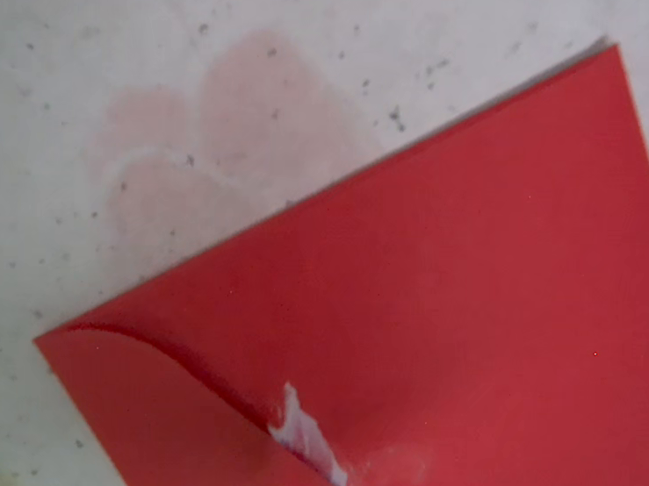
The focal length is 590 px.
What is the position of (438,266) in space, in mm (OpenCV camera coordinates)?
(20, 3, 108)

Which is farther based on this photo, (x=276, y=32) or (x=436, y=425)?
(x=436, y=425)

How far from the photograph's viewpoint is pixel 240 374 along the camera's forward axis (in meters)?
0.109

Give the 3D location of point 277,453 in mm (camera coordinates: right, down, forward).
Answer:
(-9, 37, 115)

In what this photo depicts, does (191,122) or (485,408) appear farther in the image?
(485,408)

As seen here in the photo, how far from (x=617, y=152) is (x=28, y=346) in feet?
0.356

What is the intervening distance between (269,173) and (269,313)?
24mm

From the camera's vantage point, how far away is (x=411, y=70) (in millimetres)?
97

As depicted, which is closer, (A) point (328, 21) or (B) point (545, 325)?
(A) point (328, 21)

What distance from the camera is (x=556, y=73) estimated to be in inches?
3.96

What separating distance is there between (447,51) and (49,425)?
94mm

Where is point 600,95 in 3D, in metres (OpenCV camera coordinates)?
(0.046, -0.024, 0.102)

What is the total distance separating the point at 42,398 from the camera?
4.21 inches

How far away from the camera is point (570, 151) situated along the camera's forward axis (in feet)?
0.344

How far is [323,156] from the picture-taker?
0.100 meters

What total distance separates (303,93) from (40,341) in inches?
2.43

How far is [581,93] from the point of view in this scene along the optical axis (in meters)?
0.102

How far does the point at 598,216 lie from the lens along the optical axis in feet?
0.358

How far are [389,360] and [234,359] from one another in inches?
1.13

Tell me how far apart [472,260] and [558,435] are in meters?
0.040

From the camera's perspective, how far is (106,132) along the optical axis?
0.309ft
